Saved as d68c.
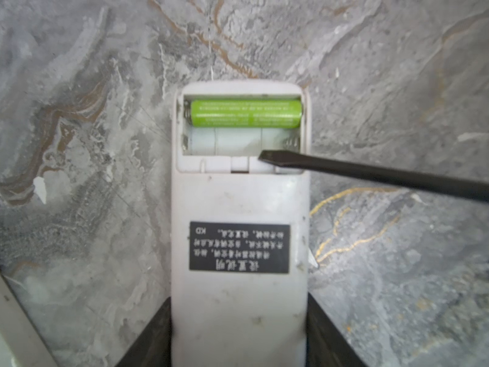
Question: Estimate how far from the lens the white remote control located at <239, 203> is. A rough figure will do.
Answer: About 76 millimeters

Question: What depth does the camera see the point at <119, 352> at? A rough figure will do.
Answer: About 102 millimeters

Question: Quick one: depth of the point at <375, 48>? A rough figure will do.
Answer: About 91 millimeters

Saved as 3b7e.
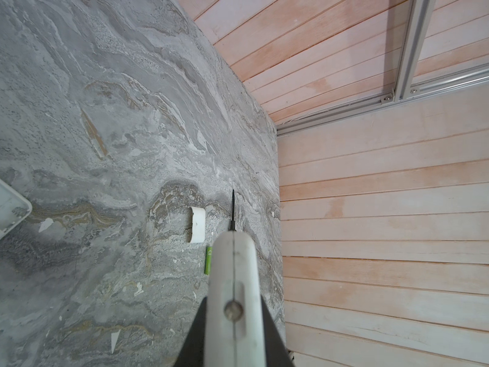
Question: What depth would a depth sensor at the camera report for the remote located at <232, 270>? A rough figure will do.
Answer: About 69 millimeters

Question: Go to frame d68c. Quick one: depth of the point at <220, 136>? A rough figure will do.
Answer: About 85 millimeters

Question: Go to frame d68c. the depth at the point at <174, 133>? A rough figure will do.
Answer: About 80 millimeters

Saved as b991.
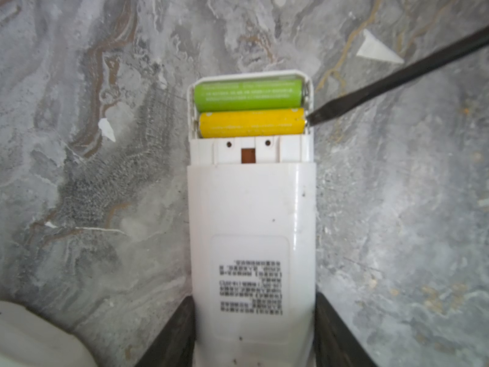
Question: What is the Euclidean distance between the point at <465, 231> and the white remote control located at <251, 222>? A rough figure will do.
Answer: About 90 millimeters

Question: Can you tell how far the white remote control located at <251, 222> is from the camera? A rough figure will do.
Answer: About 79 millimeters

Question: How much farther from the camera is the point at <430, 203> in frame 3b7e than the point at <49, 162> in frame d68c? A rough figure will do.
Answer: 496 millimeters

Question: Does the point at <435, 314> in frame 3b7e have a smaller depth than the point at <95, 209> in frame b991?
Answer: No

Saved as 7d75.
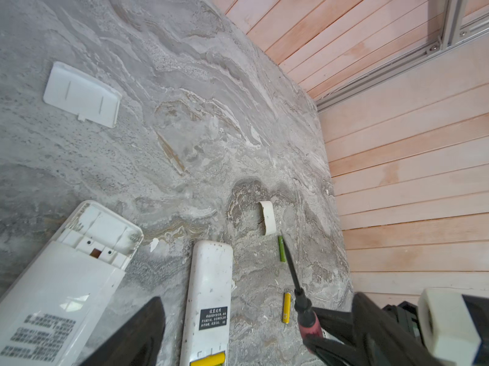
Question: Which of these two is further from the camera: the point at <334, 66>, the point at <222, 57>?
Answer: The point at <334, 66>

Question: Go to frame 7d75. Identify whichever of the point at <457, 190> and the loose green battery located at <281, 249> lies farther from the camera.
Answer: The point at <457, 190>

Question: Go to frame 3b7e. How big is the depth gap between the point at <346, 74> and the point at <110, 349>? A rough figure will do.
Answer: About 408 millimeters

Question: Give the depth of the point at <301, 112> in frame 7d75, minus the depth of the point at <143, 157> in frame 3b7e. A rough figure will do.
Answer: 341 millimeters

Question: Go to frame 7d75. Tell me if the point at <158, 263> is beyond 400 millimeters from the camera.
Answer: No

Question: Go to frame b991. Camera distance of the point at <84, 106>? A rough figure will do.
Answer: About 113 millimeters

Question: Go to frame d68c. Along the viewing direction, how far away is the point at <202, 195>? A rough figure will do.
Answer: About 76 millimeters

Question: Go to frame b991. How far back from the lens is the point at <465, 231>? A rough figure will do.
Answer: About 82 millimeters

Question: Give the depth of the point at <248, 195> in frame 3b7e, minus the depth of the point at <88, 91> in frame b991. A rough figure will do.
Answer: 405 millimeters

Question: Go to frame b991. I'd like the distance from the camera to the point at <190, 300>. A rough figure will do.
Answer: About 89 millimeters

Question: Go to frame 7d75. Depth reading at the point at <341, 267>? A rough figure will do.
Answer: About 590 millimeters

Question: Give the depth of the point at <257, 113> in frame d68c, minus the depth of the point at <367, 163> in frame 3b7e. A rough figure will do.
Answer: -603 millimeters

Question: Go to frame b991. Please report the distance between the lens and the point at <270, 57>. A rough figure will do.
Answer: About 93 millimeters

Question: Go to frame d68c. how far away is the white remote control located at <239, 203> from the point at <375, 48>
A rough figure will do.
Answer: About 85 millimeters

